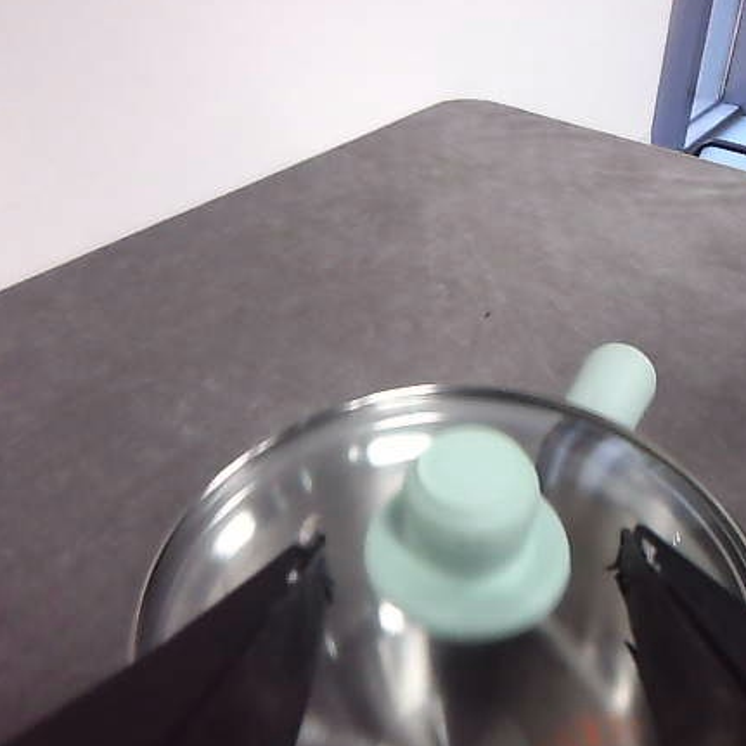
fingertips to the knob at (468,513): 3.8 cm
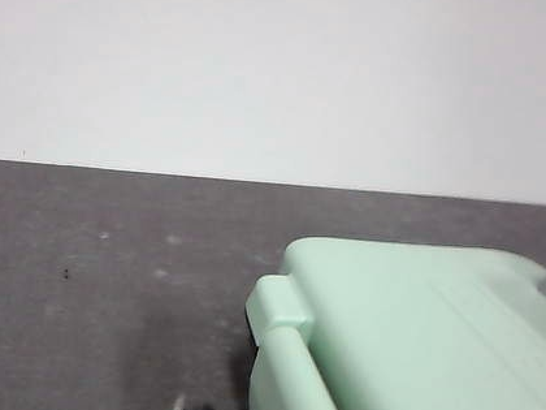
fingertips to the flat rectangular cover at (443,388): 14.3 cm
